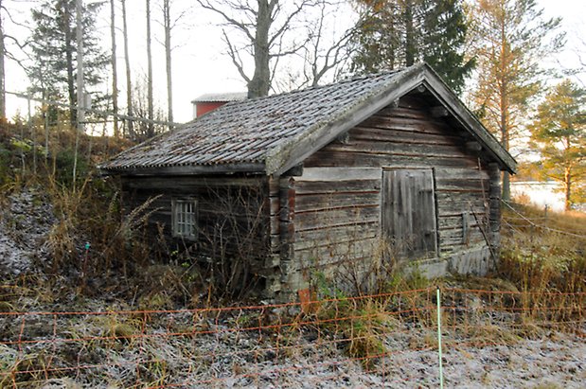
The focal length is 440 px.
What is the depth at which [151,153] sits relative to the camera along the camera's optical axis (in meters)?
8.66

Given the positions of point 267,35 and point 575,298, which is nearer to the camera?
point 575,298

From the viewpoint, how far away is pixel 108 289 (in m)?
6.89

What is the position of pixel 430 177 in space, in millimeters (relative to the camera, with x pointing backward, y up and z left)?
(-8805, 344, -2772)

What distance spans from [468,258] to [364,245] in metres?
3.35

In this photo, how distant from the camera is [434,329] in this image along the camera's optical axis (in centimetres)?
605

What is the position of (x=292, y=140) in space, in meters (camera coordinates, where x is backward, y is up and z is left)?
(-5.89, 0.73, 0.01)

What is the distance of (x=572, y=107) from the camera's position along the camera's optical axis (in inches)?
1019

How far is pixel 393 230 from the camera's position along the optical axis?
814 centimetres

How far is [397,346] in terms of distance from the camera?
18.1 feet

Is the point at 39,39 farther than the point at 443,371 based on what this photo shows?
Yes

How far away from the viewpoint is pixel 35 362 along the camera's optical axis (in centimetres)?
431

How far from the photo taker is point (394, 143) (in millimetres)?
8148

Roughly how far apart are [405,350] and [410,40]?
51.9 feet

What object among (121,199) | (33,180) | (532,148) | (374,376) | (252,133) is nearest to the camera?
(374,376)

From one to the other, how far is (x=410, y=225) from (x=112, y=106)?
18.7m

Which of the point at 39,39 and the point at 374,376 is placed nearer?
the point at 374,376

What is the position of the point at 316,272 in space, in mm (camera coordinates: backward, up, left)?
(-6711, -1195, -364)

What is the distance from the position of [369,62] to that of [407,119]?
10754 mm

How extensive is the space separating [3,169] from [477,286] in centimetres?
1159

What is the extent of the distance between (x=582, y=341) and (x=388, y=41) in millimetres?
14306

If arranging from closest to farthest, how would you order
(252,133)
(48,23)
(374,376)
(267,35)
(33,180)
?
(374,376)
(252,133)
(33,180)
(267,35)
(48,23)

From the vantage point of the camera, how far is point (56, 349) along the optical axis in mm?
4625
